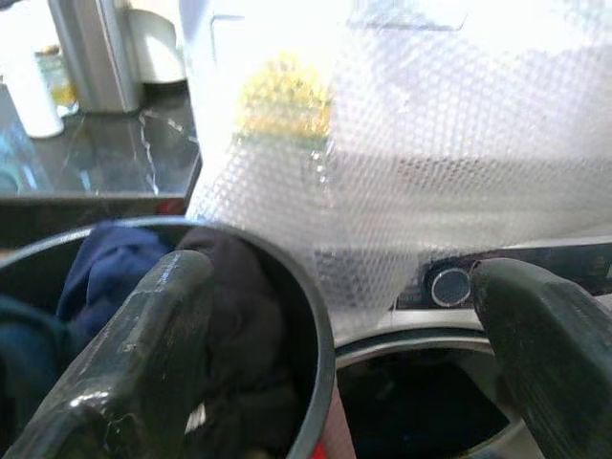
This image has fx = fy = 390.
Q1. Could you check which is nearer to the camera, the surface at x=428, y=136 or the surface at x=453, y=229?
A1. surface at x=428, y=136

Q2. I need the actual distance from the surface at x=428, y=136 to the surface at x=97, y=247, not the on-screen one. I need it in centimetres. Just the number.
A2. 28.6

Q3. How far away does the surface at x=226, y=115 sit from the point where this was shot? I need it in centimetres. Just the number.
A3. 30.4

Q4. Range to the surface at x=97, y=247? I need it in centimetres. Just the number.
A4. 31.2

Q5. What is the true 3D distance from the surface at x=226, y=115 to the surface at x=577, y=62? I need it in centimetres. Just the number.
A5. 26.9

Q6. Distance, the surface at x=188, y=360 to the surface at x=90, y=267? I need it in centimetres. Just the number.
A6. 26.9

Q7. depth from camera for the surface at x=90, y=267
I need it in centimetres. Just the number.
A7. 30.2

